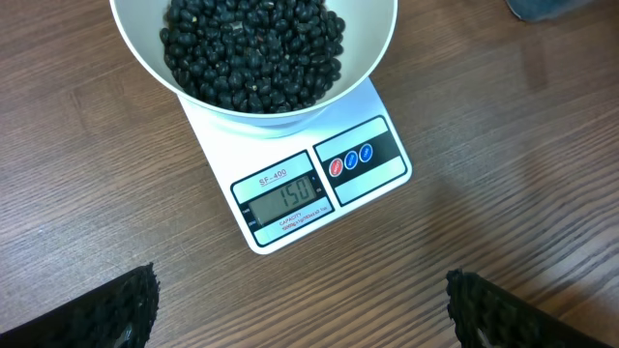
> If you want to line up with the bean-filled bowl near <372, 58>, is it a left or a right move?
Right.
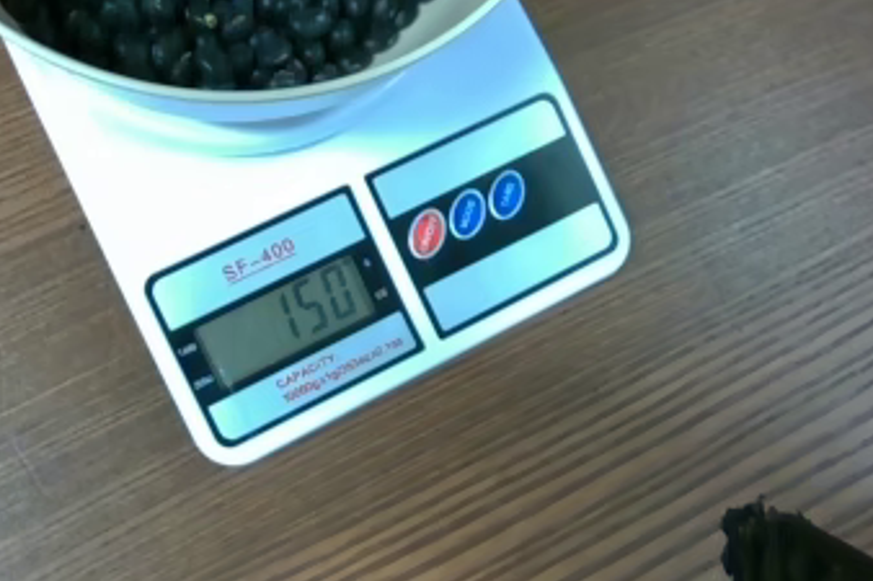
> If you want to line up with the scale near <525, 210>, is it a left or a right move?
Right.
